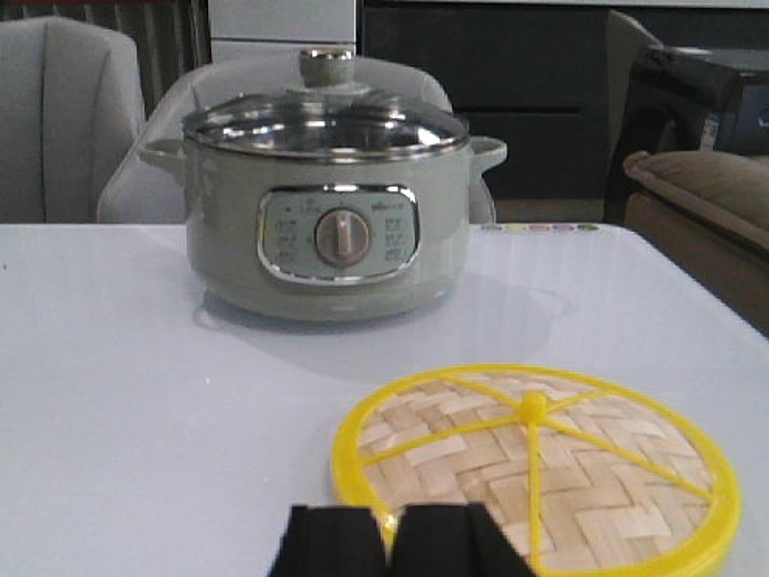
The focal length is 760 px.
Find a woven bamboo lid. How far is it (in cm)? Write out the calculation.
Pixel: (605, 489)
Opposite edges: (359, 405), (724, 552)
Apparent span = √((724 - 359)² + (552 - 405)²) = 393 px
Real span ≈ 21.3 cm
Depth = focal length × real span / apparent span = 760 × 21.3 / 393 = 41.2 cm
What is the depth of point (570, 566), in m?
0.343
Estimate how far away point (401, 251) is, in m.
0.576
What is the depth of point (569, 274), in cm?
75.2
